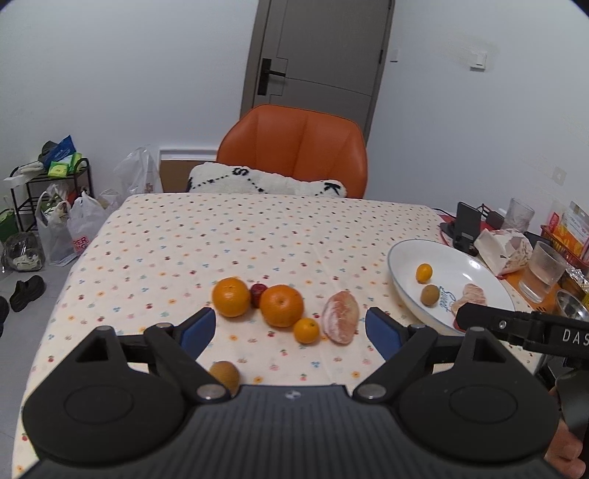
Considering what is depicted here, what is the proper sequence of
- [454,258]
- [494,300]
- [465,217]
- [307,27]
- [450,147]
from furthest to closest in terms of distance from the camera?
[307,27] > [450,147] > [465,217] > [454,258] > [494,300]

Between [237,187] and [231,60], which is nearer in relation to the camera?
[237,187]

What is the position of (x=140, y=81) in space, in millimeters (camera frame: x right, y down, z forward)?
(-907, -982, 1234)

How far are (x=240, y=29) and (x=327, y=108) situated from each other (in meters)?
0.769

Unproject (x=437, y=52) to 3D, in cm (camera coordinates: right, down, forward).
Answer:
(76.8, -102.8, 102.4)

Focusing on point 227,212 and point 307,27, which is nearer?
point 227,212

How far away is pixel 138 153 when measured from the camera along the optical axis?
128.1 centimetres

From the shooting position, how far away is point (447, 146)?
3.626 feet

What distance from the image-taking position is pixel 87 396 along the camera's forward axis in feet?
0.150

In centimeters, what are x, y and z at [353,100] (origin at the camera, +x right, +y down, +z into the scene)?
(40.9, -97.3, 161.9)

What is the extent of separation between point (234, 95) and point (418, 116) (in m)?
1.079

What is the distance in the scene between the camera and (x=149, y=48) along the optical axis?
3.708 ft

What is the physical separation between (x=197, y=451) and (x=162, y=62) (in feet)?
5.851

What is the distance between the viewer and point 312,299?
0.310 meters

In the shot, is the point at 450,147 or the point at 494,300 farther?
the point at 450,147

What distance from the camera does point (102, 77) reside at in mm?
1122

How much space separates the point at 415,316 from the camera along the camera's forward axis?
0.305 metres

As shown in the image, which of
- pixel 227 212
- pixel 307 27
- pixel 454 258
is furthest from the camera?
pixel 307 27

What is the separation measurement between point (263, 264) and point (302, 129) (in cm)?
64.0

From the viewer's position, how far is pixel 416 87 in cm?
125.2

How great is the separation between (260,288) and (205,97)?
60.86 inches

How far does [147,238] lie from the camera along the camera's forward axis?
13.93 inches

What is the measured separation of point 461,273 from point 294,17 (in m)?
1.676
